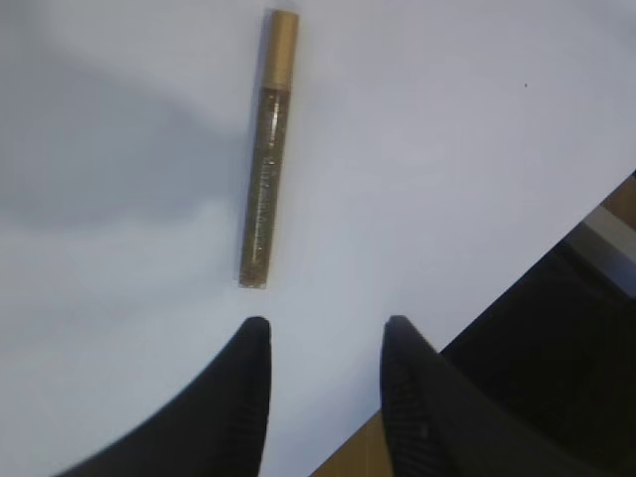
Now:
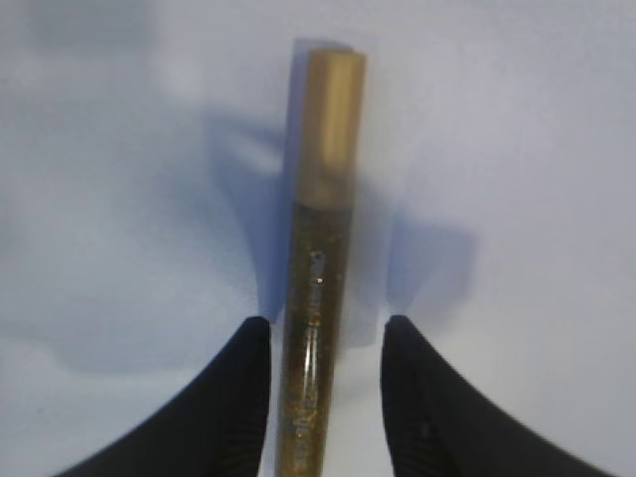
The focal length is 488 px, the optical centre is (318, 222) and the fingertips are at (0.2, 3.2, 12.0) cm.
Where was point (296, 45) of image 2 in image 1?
[265, 10]
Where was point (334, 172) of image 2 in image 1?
[282, 70]
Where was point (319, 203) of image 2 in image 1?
[275, 85]
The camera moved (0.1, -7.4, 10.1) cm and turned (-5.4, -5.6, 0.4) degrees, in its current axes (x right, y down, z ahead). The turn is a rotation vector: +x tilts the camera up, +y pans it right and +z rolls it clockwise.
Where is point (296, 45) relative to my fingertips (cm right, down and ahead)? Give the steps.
Same point in image 1: (265, 10)
Lens distortion: small
With the camera's turn undone = (265, 10) rotated by (5.4, 5.6, -0.4) degrees = (310, -45)
Shift in y = -45 - 45 = -90 px
Pixels from centre = -45 - 222 = -267 px
Depth = (focal length × move down - pixels from centre × move ahead) / shift = (488 × (-7.4) - (-267) × 10.1) / (-90) = (-3611.2 - (-2696.7)) / (-90) = -914.5 / (-90) = 10.2 cm
Right of the camera = (x - centre x) × depth / focal length = (296 - 318) × 10.2 / 488 = -0.5 cm
Down from the camera = (y - centre y) × depth / focal length = (45 - 222) × 10.2 / 488 = -3.7 cm
From the fingertips = (right, down, depth) - fingertips = (-0.5, -3.7, 10.2) - (0.2, 3.2, 12.0) = (-0.7, -6.9, -1.8) cm
Is that point where the fingertips would close? no
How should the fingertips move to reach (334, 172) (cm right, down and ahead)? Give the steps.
Same point in image 1: (282, 70)
Lens distortion: small
With the camera's turn undone = (282, 70) rotated by (5.4, 5.6, -0.4) degrees = (328, 18)
Shift in y = 18 - 172 = -154 px
Pixels from centre = 18 - 222 = -204 px
Depth = (focal length × move down - pixels from centre × move ahead) / shift = (488 × (-7.4) - (-204) × 10.1) / (-154) = (-3611.2 - (-2060.4)) / (-154) = -1550.8 / (-154) = 10.1 cm
Right of the camera = (x - centre x) × depth / focal length = (334 - 318) × 10.1 / 488 = 0.3 cm
Down from the camera = (y - centre y) × depth / focal length = (172 - 222) × 10.1 / 488 = -1.0 cm
From the fingertips = (right, down, depth) - fingertips = (0.3, -1.0, 10.1) - (0.2, 3.2, 12.0) = (0.1, -4.2, -1.9) cm
Is that point where the fingertips would close? no
